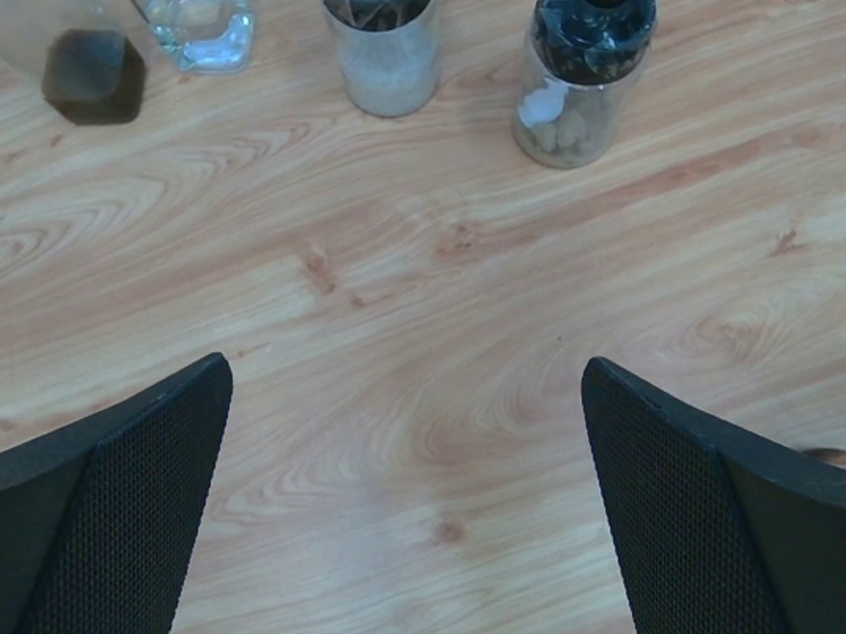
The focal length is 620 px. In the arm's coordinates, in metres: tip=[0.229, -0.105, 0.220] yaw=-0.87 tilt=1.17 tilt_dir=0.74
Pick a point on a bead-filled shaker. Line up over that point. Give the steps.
Bead-filled shaker: pixel (596, 10)
Going straight down, the gripper lands at: (437, 436)
Error right in the picture ≈ 0.079 m
Error up in the picture ≈ 0.183 m
Picture right, in the arm's axes = (cos(yaw), sin(yaw)) = (cos(-0.87), sin(-0.87)) = (0.645, -0.764)
Picture up, in the arm's axes = (-sin(yaw), cos(yaw)) = (0.764, 0.645)
Move = error right × picture right + error up × picture up = 0.079 × (0.645, -0.764) + 0.183 × (0.764, 0.645) = (0.191, 0.058) m
New position = tip + move = (0.229, -0.105) + (0.191, 0.058) = (0.420, -0.047) m
Length of the move = √(0.191² + 0.058²) = 0.200 m
Lined up before moving (within 0.02 m)? 0.200 ≥ 0.02, so no
